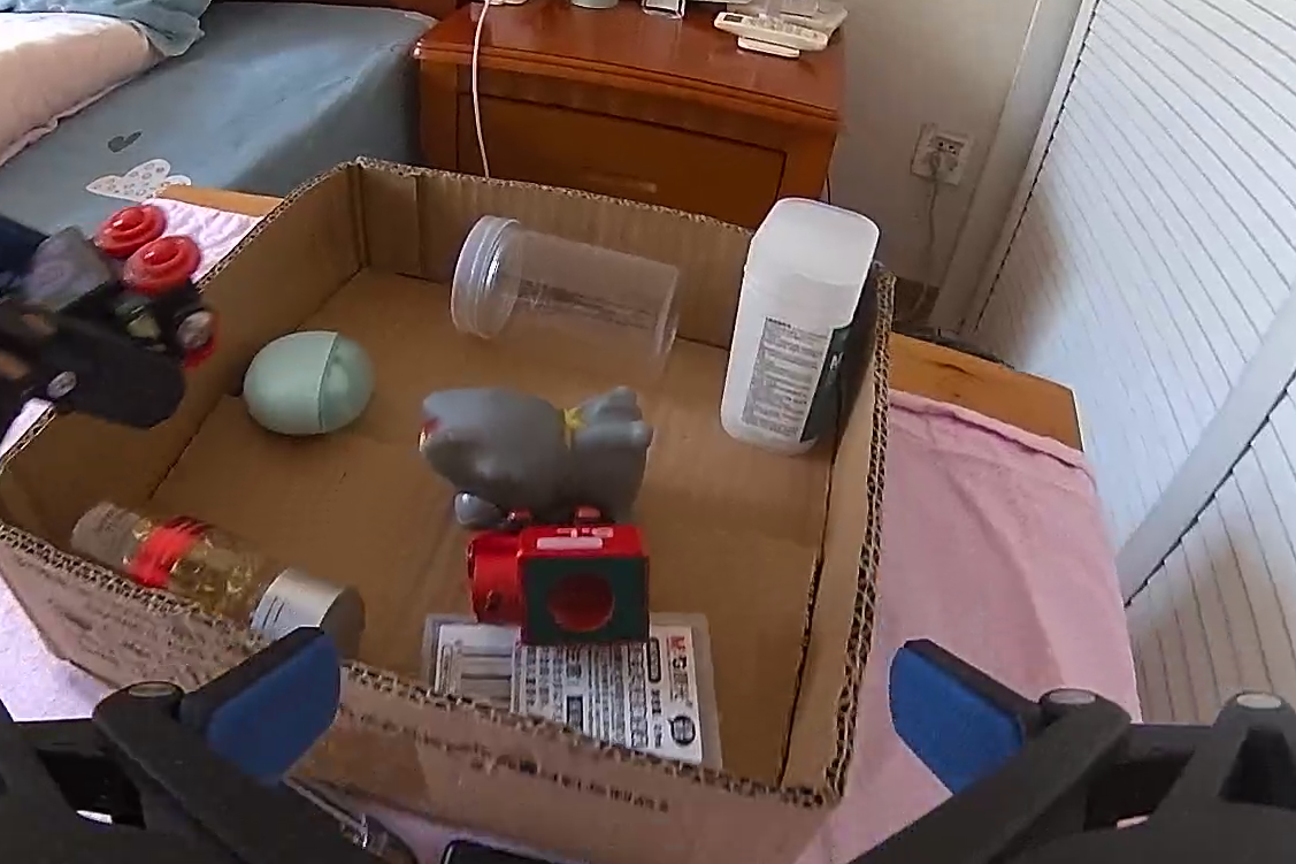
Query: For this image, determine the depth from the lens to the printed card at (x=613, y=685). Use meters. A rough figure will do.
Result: The printed card at (x=613, y=685) sits about 0.24 m away.
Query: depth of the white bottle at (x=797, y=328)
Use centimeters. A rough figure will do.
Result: The white bottle at (x=797, y=328) sits about 30 cm away.
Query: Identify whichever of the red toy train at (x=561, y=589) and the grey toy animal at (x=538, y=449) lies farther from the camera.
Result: The grey toy animal, it's more distant.
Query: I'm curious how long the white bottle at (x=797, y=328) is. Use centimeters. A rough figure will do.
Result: I'd guess 10 cm.
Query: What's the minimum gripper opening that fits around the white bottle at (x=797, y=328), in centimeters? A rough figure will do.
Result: My estimate is 4 cm.
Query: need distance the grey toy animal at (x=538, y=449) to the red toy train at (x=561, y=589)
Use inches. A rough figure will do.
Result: Somewhere around 2 in.
